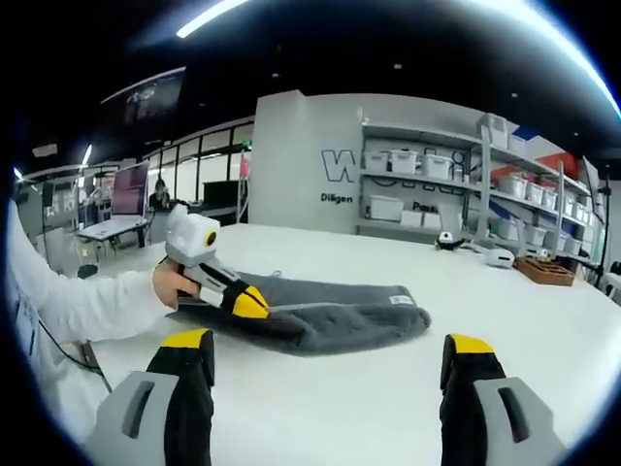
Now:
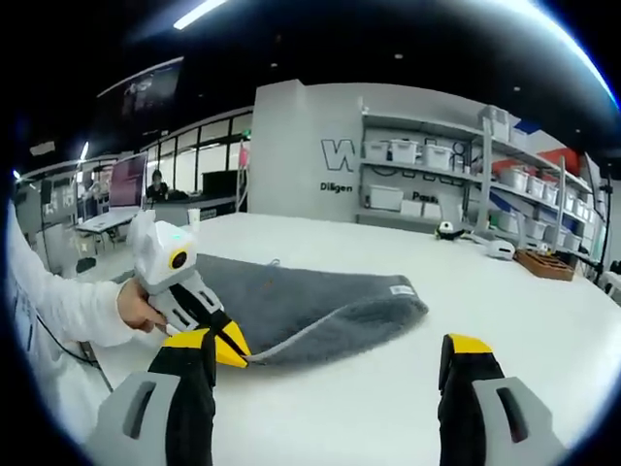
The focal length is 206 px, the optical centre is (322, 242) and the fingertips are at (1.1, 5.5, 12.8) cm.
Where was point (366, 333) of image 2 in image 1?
[366, 340]
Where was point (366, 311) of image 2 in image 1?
[366, 319]
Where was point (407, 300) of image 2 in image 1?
[405, 309]
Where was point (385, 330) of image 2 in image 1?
[385, 338]
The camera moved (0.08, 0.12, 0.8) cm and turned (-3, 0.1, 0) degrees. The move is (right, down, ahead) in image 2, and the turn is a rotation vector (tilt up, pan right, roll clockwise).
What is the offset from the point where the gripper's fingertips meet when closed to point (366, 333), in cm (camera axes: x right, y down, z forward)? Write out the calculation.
Same point in image 1: (366, 340)
Lens distortion: small
With the camera's turn undone = (366, 340) rotated by (3, -0.1, 0) degrees = (365, 327)
Shift in y = 327 - 333 = -6 px, too small to triangulate
Depth by eye ≈ 29.1 cm
Right of the camera ≈ 6.8 cm
Down from the camera ≈ 14.2 cm
From the fingertips = (right, down, depth) - fingertips = (6.8, 14.2, 29.1) - (1.1, 5.5, 12.8) = (5.7, 8.7, 16.3) cm
Would the fingertips close on that exact spot? no
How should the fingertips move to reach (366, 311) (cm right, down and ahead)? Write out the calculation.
Same point in image 1: (366, 319)
Lens distortion: small
With the camera's turn undone = (366, 319) rotated by (3, -0.1, 0) degrees = (365, 307)
Shift in y = 307 - 311 = -4 px, too small to triangulate
Depth by eye ≈ 34.0 cm
Right of the camera ≈ 7.7 cm
Down from the camera ≈ 12.1 cm
From the fingertips = (right, down, depth) - fingertips = (7.7, 12.1, 34.0) - (1.1, 5.5, 12.8) = (6.6, 6.6, 21.2) cm
Would the fingertips close on that exact spot? no
